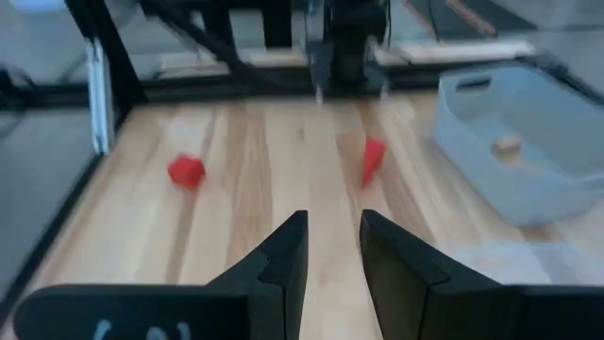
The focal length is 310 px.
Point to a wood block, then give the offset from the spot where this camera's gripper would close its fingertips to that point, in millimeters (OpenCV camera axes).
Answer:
(509,144), offset (254, -54, 286)

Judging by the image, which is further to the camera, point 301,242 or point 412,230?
point 412,230

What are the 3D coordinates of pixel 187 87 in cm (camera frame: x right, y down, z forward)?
(-20.1, -14.2, 51.2)

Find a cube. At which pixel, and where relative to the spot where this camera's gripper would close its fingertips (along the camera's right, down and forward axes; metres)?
(186, 170), offset (-0.150, -0.020, 0.244)

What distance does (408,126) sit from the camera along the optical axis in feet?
1.47

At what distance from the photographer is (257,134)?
17.43 inches

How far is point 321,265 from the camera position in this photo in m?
0.30

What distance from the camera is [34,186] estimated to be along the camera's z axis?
1.294ft

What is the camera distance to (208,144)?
43.0cm

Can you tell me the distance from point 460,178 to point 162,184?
0.37m

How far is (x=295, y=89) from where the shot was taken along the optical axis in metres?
0.50

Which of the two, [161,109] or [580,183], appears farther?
[161,109]

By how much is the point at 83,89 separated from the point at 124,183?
241 mm

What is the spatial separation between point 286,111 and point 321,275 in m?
0.28

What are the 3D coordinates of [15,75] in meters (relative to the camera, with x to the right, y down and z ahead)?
(-0.495, -0.164, 0.514)

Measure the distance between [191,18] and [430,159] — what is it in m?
0.38

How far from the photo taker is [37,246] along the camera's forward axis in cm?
31.9

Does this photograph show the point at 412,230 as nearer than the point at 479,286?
No

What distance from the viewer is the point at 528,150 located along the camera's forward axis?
404 millimetres
